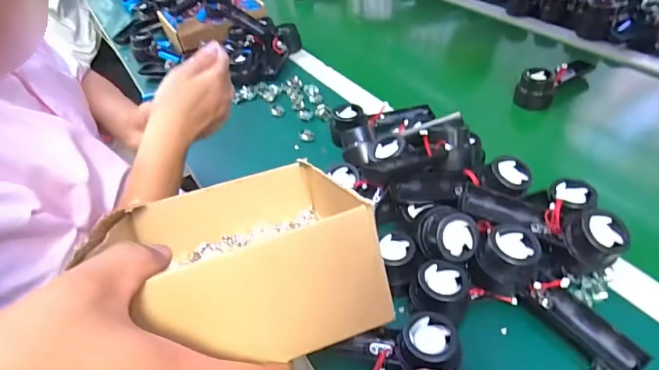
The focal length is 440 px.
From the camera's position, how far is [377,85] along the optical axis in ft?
7.248

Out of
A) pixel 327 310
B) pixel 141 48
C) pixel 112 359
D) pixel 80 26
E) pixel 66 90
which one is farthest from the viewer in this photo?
pixel 80 26

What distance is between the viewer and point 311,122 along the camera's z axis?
0.726 meters

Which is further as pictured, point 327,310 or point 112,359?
point 327,310

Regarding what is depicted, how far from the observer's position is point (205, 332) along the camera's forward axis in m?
0.218

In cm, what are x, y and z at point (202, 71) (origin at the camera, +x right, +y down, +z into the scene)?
(-14.6, -13.1, 49.6)

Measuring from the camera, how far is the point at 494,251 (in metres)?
0.424

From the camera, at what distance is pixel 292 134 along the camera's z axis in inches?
27.71

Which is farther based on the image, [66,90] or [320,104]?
[320,104]

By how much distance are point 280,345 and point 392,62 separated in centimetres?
201.7

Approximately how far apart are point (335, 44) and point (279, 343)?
2091mm

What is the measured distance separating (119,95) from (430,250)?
0.511 meters

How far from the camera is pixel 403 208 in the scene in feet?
1.677

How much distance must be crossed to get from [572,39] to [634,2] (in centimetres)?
14.8

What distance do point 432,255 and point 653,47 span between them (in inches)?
25.19

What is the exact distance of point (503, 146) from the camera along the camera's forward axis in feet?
5.864

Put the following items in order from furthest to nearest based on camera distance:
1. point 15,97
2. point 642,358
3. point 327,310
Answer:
1. point 15,97
2. point 642,358
3. point 327,310

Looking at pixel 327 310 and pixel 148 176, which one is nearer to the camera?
pixel 327 310

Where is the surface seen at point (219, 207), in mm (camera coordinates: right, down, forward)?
(-109, 22, 430)

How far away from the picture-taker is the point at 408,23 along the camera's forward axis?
1.938 metres

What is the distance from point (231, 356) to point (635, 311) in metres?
0.414

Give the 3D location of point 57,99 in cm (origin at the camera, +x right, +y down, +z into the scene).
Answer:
(-33.0, -10.4, 52.0)

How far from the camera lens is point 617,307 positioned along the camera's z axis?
1.480ft
